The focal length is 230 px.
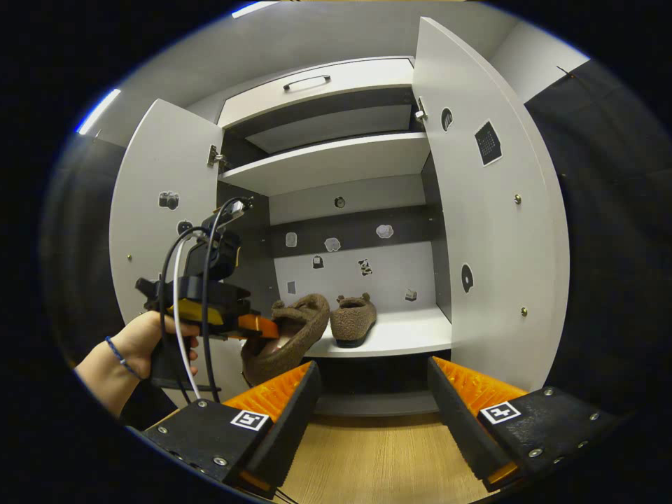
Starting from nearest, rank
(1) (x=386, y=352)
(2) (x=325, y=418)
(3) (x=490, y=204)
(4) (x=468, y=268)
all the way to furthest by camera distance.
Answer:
(3) (x=490, y=204), (4) (x=468, y=268), (1) (x=386, y=352), (2) (x=325, y=418)

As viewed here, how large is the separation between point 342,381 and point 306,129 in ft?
2.719

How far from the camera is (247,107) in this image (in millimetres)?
440

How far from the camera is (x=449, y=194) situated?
0.302 m

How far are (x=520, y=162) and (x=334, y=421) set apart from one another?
29.49 inches

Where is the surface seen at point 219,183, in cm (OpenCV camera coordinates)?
(-29.4, -19.1, 47.6)

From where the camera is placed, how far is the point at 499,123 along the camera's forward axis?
115 millimetres

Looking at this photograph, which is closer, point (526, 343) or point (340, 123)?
point (526, 343)

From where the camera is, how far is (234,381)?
0.387m

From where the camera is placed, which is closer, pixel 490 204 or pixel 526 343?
pixel 526 343

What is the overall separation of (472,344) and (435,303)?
39.4cm

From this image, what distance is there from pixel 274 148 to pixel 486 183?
26.87 inches

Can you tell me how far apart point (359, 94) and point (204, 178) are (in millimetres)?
411

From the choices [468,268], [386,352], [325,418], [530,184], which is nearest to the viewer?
[530,184]

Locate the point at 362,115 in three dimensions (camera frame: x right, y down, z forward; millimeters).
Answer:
(58, -427, 508)

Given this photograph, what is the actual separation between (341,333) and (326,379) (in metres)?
0.274

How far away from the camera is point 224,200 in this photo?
19.53 inches

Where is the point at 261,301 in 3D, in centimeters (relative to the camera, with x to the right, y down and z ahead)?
(-22.1, 16.0, 61.5)

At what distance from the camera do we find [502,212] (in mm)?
153

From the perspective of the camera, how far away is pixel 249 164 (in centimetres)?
46.1

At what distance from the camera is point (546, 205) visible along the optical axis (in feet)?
0.298

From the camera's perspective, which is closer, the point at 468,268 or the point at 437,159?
the point at 468,268

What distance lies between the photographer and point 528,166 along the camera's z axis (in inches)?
3.93
